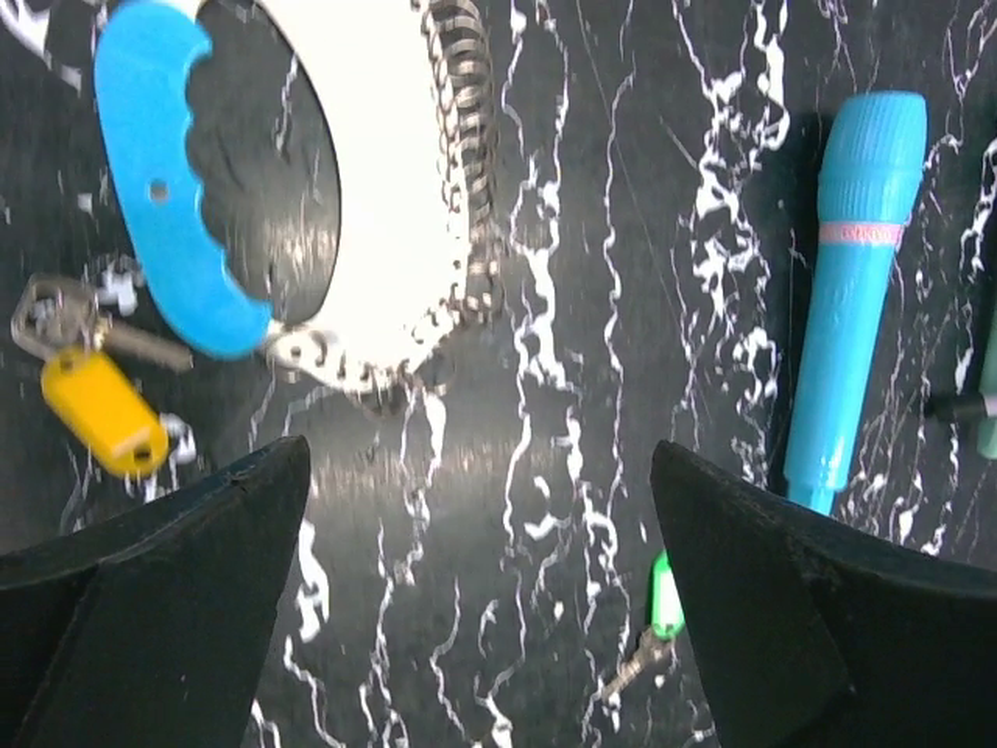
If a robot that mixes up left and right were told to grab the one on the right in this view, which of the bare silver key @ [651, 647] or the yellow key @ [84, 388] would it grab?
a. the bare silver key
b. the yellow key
b.
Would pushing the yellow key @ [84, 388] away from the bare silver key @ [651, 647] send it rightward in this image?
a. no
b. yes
a.
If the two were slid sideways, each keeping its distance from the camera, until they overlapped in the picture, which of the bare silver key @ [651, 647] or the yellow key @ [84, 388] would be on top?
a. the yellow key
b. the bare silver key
a.
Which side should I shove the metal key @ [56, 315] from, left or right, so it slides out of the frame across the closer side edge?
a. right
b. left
a.
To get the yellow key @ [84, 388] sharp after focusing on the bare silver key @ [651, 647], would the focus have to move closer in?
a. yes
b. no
a.
